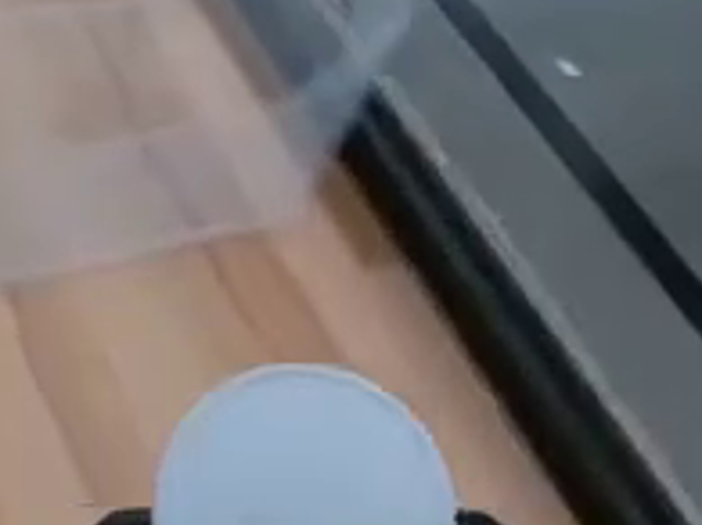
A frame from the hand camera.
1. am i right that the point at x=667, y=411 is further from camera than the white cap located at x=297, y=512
Yes
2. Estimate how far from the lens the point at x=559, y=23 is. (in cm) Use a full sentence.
The point at x=559, y=23 appears at a camera distance of 211.7 cm.
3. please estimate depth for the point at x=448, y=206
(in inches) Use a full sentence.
Measured from the camera, the point at x=448, y=206 is 15.6 in away.
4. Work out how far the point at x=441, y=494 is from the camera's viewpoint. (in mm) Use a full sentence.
Looking through the camera, the point at x=441, y=494 is about 105 mm away.
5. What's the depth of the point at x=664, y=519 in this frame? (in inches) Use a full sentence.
From where the picture was taken, the point at x=664, y=519 is about 13.0 in away.
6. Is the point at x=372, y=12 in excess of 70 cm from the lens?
No
